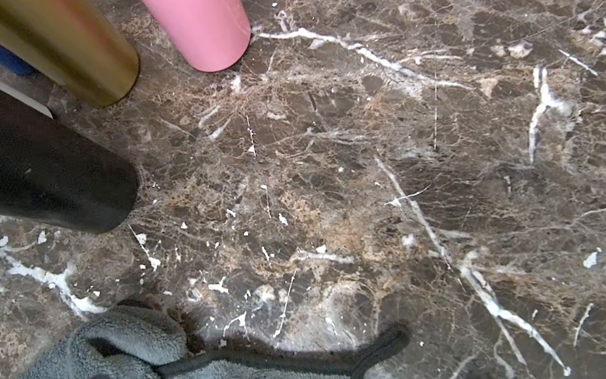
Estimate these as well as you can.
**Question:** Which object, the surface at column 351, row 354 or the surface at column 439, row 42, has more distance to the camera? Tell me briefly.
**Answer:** Farther: the surface at column 439, row 42

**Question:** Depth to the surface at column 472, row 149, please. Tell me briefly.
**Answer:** The depth is 10.5 inches.

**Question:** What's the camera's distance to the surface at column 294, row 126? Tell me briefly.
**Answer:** It's about 11.4 inches away.

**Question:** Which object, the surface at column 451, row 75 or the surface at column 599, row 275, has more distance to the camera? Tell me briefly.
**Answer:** My answer is the surface at column 451, row 75.

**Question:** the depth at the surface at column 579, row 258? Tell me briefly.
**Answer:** Roughly 9.5 inches.

